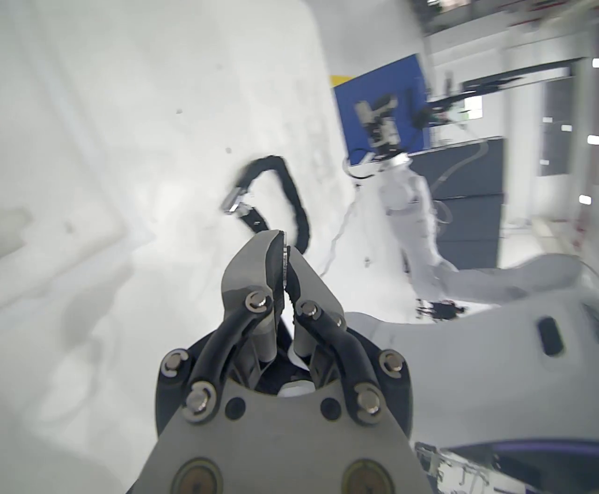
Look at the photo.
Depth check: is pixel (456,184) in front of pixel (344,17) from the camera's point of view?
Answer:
no
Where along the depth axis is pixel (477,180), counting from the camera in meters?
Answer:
3.21
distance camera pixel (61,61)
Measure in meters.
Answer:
0.19
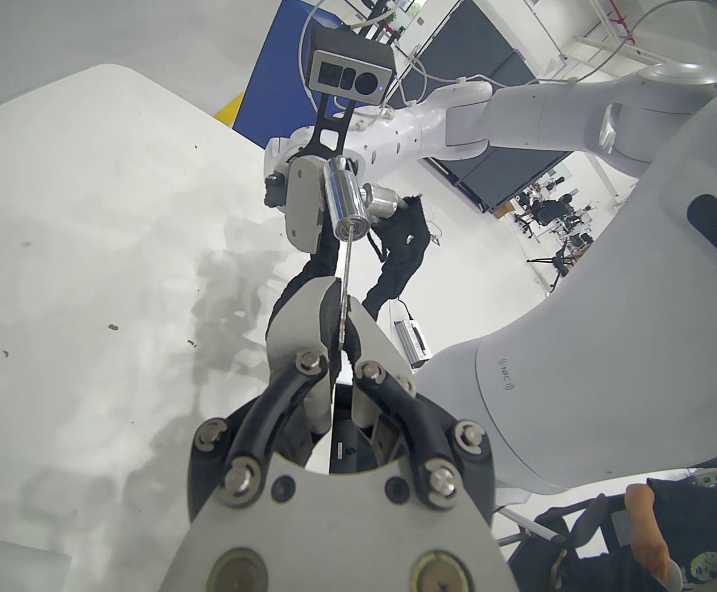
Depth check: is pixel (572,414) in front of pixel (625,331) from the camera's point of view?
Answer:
no
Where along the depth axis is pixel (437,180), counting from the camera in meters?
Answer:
3.92
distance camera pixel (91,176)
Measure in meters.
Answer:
0.35
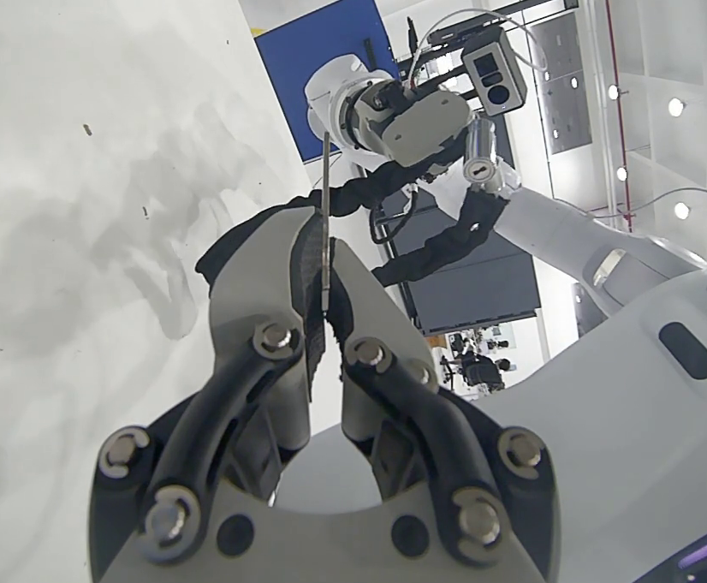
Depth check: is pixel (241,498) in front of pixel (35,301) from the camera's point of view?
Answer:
yes
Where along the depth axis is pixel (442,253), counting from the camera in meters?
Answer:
0.28
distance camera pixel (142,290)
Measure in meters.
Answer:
0.33
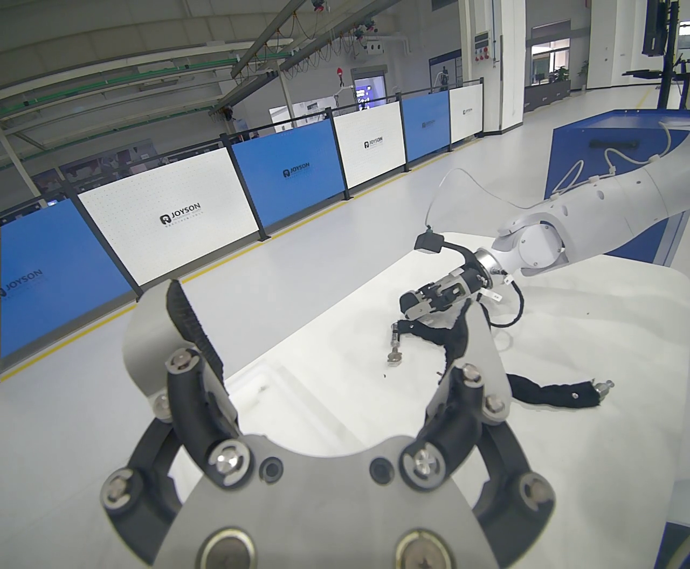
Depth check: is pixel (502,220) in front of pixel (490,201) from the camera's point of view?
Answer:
yes
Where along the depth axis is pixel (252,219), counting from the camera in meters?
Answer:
2.99
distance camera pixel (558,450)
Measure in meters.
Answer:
0.29
